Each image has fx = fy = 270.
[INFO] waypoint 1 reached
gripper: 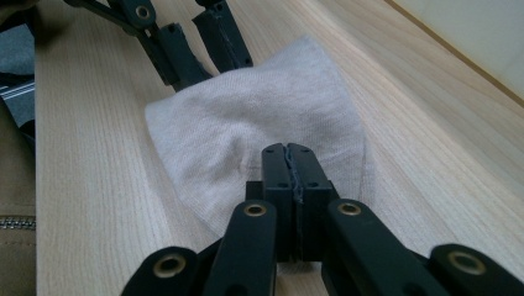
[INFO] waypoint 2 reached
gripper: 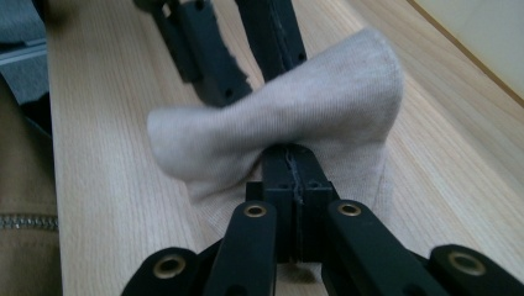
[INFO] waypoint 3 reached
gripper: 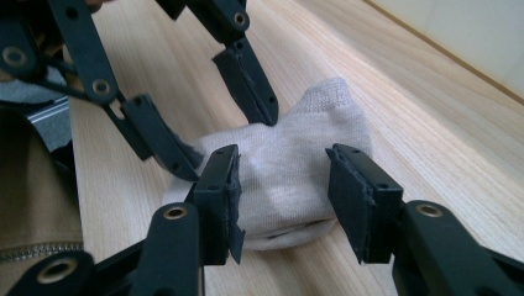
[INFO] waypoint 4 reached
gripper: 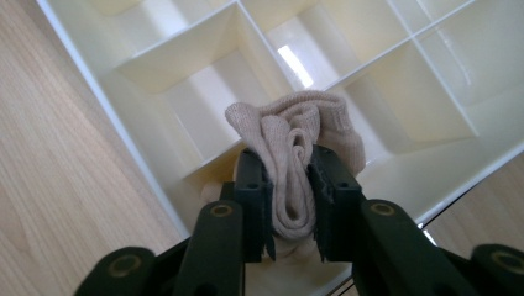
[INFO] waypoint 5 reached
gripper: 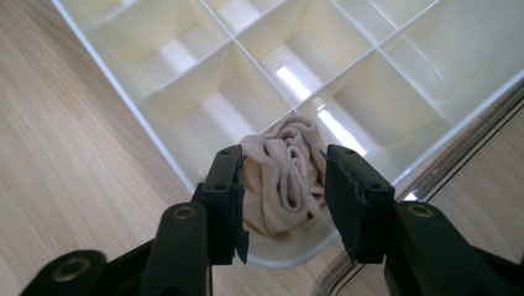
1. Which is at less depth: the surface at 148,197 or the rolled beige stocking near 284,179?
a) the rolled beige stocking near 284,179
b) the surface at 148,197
a
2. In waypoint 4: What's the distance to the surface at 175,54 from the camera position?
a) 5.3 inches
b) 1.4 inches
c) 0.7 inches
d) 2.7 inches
a
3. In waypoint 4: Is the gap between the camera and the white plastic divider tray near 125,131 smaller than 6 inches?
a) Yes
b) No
a
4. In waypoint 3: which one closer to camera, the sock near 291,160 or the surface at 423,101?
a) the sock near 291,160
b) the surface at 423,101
a
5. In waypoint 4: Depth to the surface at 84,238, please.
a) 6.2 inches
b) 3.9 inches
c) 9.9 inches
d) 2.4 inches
a
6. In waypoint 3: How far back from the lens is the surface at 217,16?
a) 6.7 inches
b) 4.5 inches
b
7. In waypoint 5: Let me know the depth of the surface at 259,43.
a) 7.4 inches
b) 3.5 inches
a
